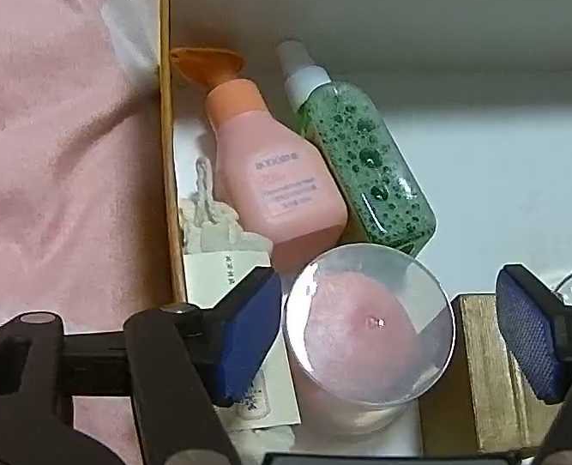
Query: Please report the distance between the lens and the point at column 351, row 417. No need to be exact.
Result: 22 cm.
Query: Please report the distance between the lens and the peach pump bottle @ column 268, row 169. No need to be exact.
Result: 25 cm.
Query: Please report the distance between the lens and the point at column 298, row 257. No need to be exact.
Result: 25 cm.
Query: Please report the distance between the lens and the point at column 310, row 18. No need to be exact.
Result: 29 cm.
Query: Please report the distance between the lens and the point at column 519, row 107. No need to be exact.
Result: 34 cm.
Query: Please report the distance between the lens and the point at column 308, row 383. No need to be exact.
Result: 21 cm.
